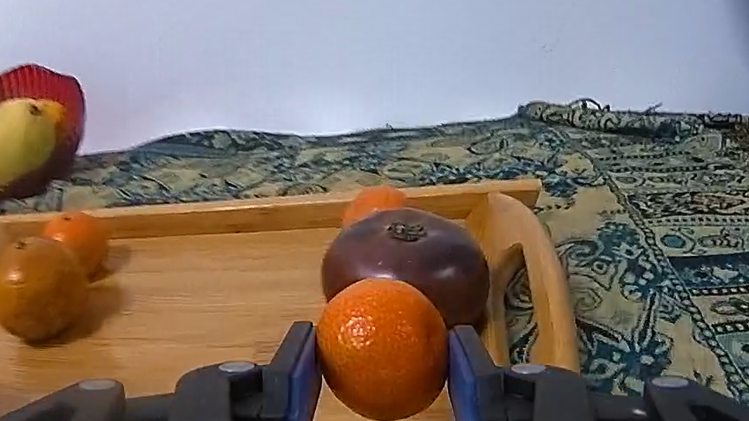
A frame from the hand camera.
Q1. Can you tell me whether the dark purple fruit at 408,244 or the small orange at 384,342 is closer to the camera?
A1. The small orange

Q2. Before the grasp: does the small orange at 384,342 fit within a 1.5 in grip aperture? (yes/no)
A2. Yes

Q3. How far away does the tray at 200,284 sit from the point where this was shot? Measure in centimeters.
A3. Around 31.7 cm

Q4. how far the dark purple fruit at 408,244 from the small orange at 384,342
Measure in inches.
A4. Around 4.6 in

